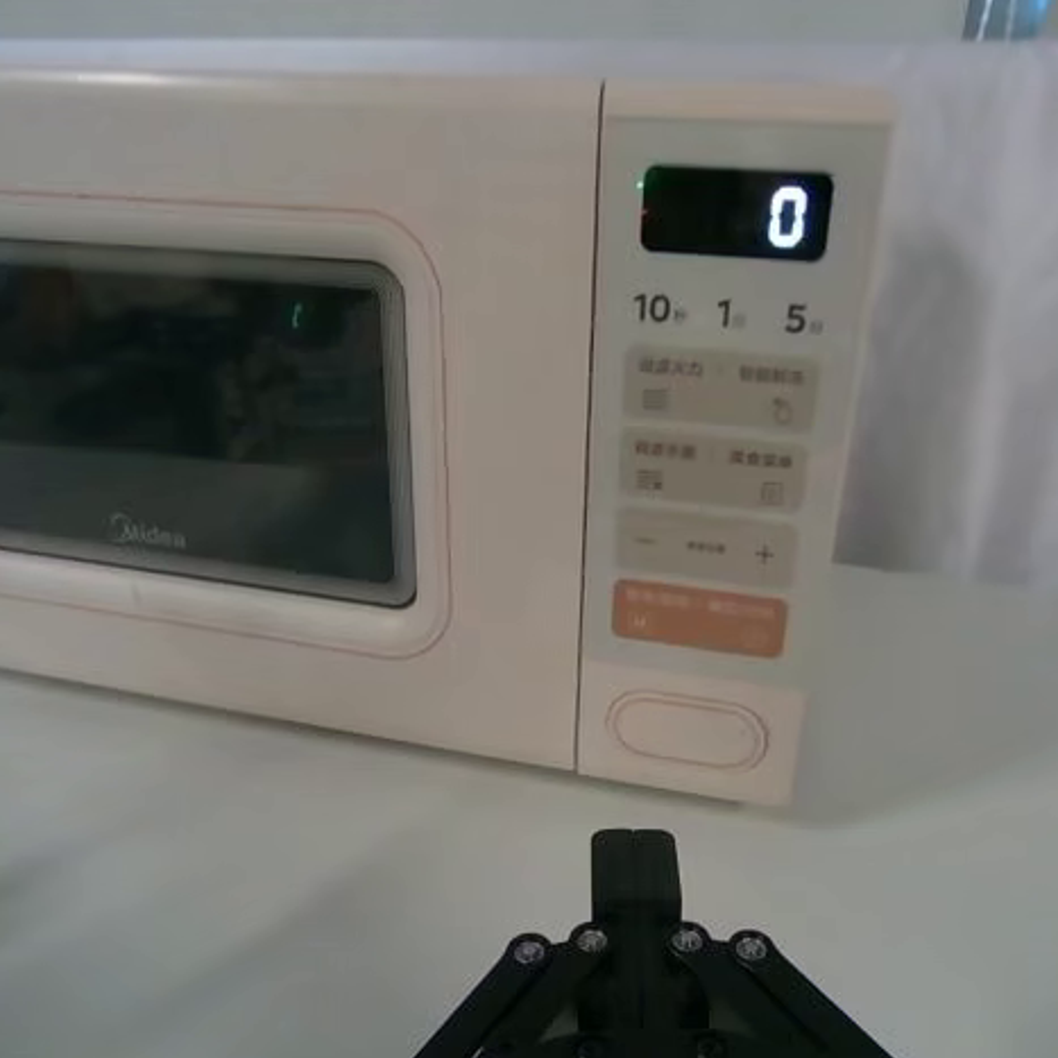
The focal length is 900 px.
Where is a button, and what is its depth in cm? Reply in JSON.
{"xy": [658, 726], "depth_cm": 32.4}
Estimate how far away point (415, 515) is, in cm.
31.7
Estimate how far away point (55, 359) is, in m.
0.32
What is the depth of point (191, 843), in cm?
31.8
